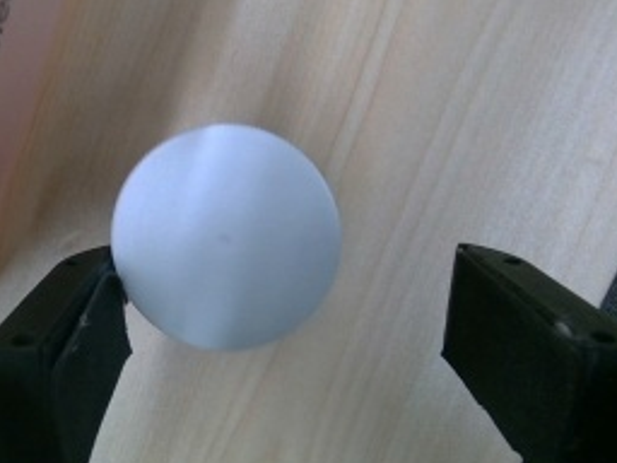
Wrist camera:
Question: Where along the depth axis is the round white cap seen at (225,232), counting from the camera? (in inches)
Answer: about 3.6 inches

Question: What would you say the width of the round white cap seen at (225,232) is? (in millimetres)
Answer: about 40 millimetres

